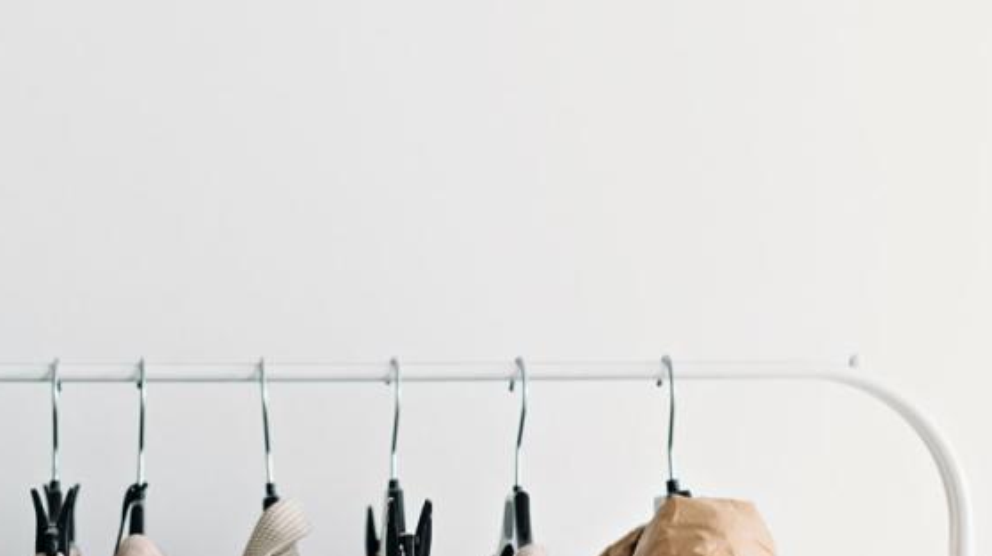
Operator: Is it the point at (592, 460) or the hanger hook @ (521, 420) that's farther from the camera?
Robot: point at (592, 460)
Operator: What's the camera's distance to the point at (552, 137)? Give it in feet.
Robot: 5.1
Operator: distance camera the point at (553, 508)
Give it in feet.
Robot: 5.1
